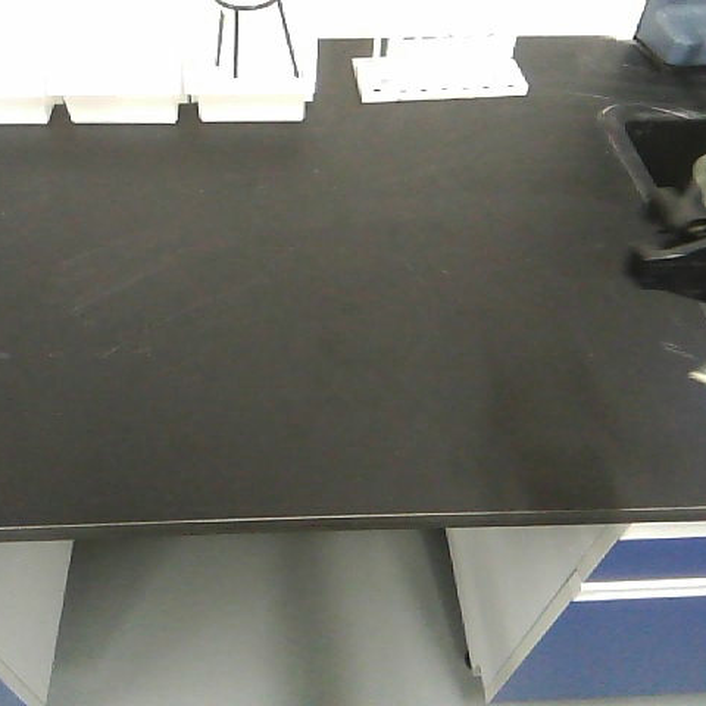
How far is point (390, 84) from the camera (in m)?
0.94
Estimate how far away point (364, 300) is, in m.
0.72
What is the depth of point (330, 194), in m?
0.81
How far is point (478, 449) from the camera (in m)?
0.60
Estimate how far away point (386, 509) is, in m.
0.57
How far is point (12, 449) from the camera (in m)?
0.60
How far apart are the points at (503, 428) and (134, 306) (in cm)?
36.3
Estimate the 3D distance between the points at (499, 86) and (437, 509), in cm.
62.7
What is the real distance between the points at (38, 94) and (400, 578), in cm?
99.1
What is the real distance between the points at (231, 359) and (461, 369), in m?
0.21
